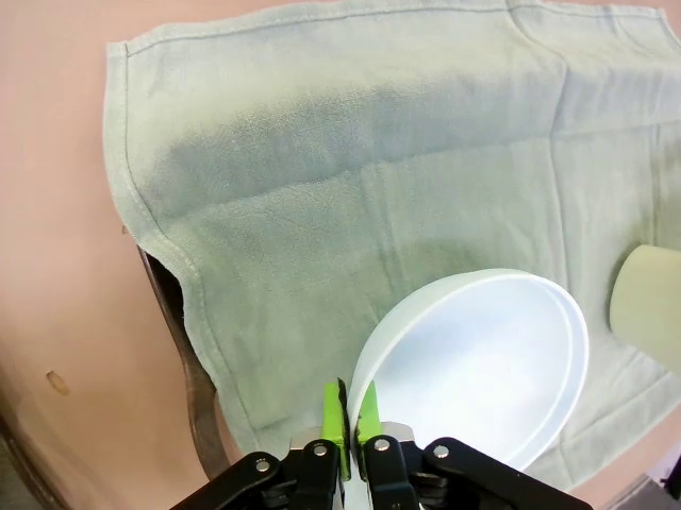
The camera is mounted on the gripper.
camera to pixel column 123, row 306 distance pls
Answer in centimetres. The camera is 14.6cm from pixel column 123, row 306.
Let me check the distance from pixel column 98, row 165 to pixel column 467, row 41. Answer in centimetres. Estimated: 17.0cm.
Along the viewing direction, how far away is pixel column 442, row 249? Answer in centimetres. 16.7cm.
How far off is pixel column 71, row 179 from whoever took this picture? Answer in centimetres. Roughly 12.9cm from the viewpoint.
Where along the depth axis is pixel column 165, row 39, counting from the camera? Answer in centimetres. Around 12.6cm.
